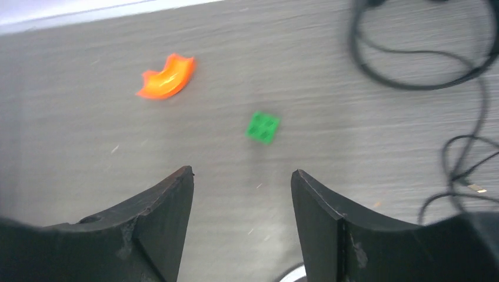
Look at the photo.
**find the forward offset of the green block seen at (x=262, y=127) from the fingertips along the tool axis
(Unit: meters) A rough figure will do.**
I'd say 0.14 m.

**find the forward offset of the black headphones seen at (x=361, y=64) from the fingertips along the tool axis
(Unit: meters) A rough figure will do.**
I'd say 0.20 m.

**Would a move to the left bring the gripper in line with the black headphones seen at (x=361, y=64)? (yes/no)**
no

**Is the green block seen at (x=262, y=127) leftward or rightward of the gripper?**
Confirmed: right.

